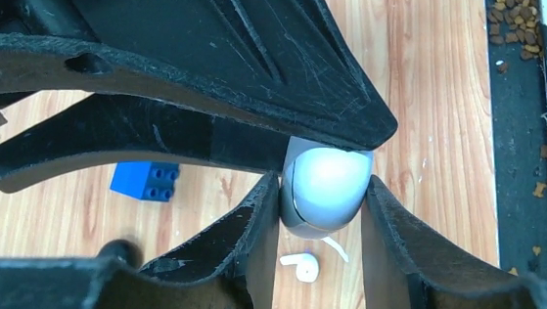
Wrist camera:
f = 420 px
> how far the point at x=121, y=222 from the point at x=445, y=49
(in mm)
316 mm
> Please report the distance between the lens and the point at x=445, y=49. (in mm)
278 mm
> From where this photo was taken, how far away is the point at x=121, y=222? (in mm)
407 mm
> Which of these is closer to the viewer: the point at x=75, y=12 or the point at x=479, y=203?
the point at x=75, y=12
